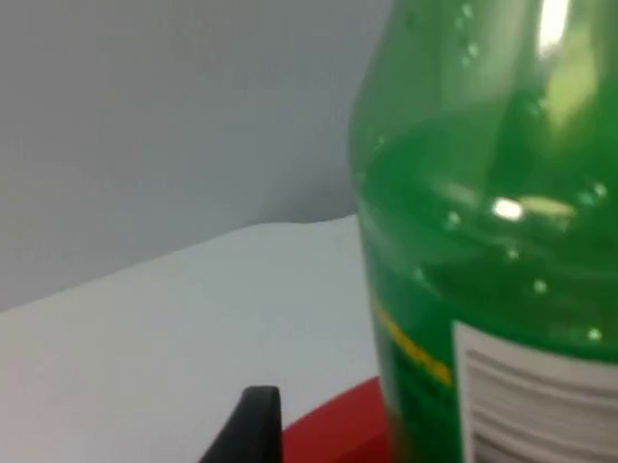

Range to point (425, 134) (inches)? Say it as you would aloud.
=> seventeen inches
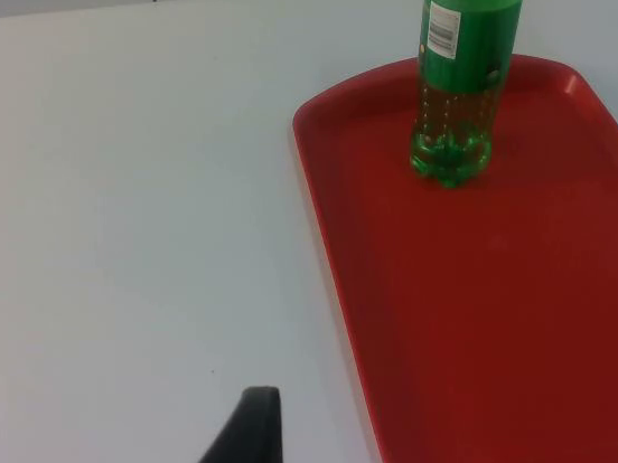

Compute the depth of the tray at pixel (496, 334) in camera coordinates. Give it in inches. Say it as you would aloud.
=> eighteen inches
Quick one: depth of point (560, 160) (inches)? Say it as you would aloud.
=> twenty-two inches
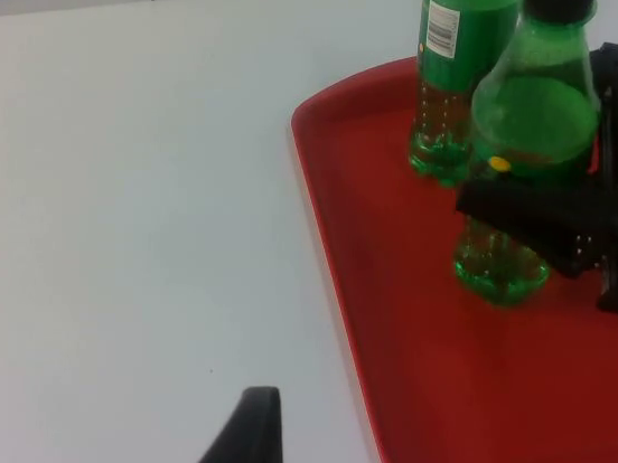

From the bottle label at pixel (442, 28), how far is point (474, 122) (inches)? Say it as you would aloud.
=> three inches
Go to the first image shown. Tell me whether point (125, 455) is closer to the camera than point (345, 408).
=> no
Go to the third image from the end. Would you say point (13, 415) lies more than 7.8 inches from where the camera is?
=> yes
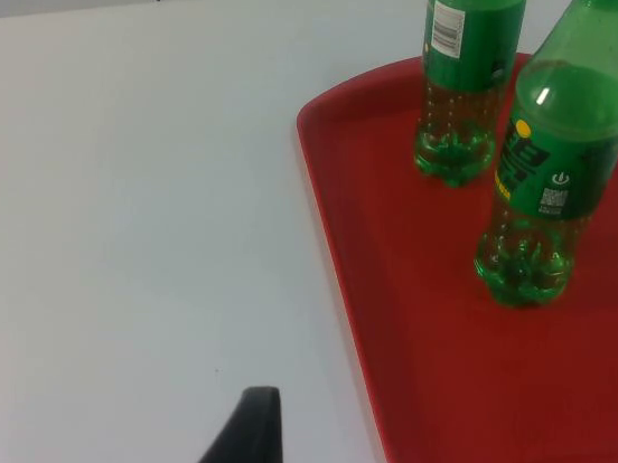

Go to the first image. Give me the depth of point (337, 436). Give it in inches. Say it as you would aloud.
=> eight inches
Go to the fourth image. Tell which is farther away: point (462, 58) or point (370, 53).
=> point (370, 53)
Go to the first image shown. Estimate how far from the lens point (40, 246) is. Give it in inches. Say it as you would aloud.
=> fourteen inches
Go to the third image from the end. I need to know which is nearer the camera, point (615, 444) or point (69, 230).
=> point (615, 444)
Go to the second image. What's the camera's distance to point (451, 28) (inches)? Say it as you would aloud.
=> seventeen inches
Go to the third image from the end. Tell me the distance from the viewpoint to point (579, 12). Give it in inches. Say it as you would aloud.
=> twenty-seven inches
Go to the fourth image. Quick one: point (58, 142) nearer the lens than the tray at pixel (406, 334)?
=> no
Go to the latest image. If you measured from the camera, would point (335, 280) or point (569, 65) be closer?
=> point (569, 65)
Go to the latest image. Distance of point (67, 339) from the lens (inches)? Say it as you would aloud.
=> eighteen inches
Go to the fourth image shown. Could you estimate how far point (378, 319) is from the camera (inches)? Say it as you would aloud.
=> eighteen inches
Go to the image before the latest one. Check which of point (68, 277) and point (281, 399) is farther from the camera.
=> point (68, 277)
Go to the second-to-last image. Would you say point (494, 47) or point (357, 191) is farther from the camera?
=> point (357, 191)
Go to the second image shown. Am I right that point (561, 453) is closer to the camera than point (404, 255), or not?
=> yes
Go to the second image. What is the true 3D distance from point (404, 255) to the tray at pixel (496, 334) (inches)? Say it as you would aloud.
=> three inches
